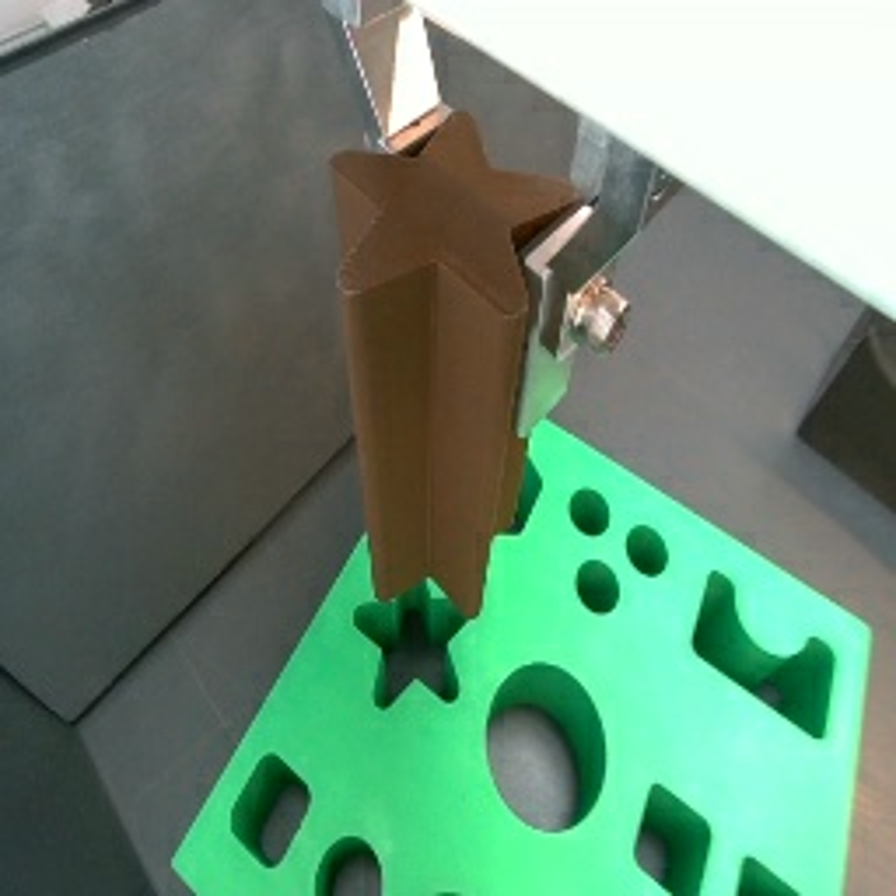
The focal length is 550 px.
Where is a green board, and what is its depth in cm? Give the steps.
Pixel: (708, 701)
Edges: (292, 659), (866, 659)
Apparent size = 866 − 292 = 574 px
Real size ≈ 26.7 cm
Distance from the camera = focal length × real size ÷ apparent size = 550 × 26.7 ÷ 574 = 25.6 cm
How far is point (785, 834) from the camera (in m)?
0.22
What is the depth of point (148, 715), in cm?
28.6
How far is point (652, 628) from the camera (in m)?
0.26
